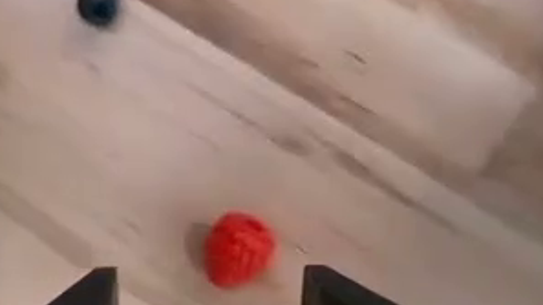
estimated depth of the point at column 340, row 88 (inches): 8.7
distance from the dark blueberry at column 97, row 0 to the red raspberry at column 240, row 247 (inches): 4.0
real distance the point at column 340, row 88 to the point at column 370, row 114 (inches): 0.5
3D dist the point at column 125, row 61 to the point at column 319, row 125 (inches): 3.0
